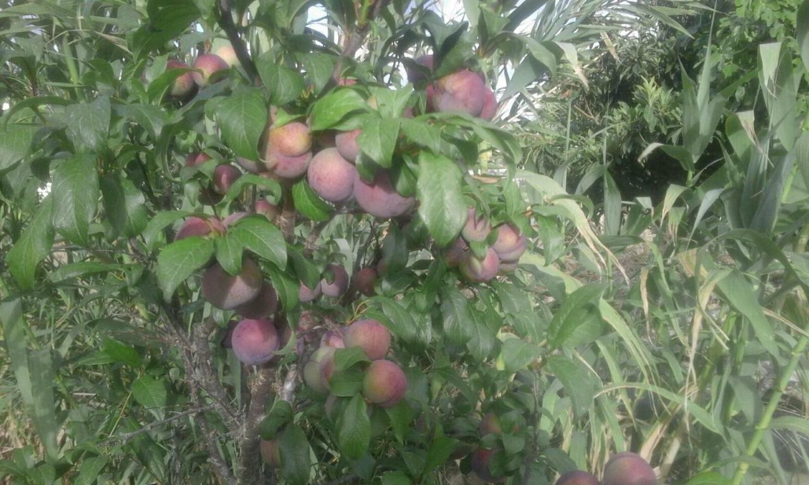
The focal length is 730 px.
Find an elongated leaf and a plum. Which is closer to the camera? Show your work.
Elongated leaf: pixel (441, 197), depth ≈ 60.2 cm
Plum: pixel (380, 196), depth ≈ 68.0 cm
Compare the depths: 60.2 < 68.0
Closer: elongated leaf
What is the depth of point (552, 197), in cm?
89.4
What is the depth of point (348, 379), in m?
0.734
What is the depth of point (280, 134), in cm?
69.8
